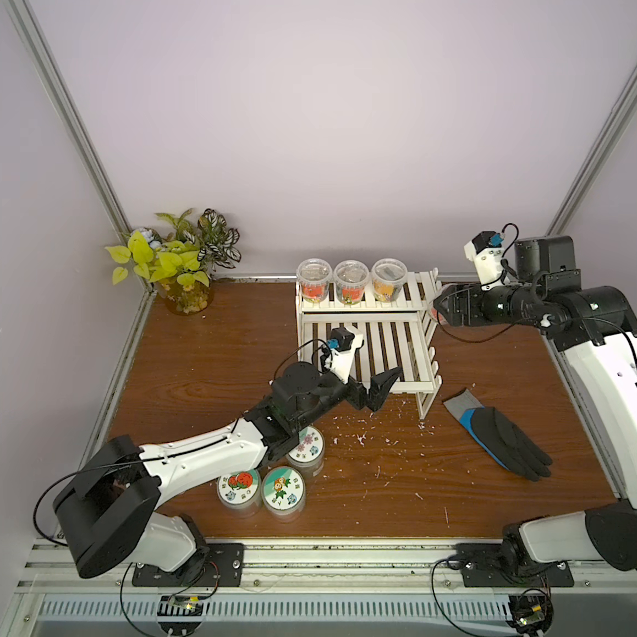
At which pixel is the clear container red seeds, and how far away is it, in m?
(314, 274), 0.771 m
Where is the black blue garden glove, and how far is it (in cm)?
(518, 453), 86.6 cm
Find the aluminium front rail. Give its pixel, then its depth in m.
(279, 566), 0.764 m
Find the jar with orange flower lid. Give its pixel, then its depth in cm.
(284, 489), 76.1 cm
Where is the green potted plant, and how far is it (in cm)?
(179, 257), 97.5 cm
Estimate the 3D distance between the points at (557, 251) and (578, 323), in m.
0.10
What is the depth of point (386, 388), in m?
0.69
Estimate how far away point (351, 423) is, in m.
0.94
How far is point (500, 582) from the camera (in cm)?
73.0
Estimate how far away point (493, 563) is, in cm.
74.8
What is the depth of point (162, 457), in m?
0.48
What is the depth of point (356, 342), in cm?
64.7
